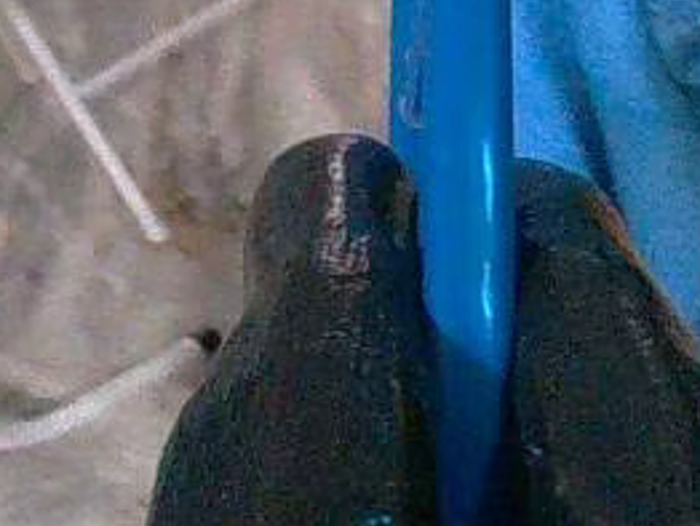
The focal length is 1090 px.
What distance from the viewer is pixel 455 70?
0.238 feet

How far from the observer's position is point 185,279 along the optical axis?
46.38 inches

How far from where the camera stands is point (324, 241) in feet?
0.244

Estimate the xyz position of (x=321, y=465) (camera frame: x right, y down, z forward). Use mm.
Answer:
(-2, 11, 59)

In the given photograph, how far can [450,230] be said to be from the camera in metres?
0.071

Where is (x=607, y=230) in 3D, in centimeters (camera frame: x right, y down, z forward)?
(1.9, -0.2, 7.9)

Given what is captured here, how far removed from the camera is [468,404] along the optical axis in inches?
2.71

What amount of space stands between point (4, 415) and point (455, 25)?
3.666ft

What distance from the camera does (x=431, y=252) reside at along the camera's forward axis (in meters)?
0.072

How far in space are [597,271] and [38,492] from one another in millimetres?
1041

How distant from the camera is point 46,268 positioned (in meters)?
1.238

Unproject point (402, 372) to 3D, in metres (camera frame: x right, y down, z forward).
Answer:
(0.003, 0.006, 0.065)

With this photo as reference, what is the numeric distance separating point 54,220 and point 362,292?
127.1 centimetres

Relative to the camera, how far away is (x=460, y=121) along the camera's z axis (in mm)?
72

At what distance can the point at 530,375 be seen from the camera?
67 millimetres

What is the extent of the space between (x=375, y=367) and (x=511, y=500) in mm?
12

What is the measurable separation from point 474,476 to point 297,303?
0.015m
